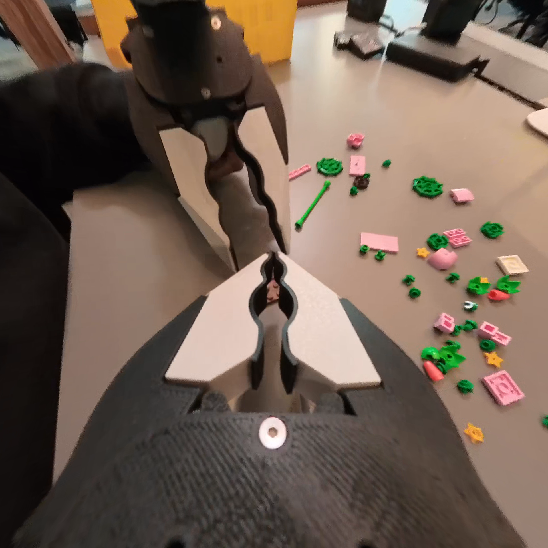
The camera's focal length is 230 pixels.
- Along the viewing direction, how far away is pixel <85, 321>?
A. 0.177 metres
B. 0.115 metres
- A.
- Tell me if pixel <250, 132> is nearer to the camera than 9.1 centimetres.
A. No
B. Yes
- A.
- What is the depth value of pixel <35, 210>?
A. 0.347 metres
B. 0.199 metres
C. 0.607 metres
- B.
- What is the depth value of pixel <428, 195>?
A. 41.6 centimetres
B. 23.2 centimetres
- B.
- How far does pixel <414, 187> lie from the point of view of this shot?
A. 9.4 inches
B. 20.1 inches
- A.
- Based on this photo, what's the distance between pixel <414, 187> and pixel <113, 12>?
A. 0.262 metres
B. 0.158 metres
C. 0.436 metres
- C.
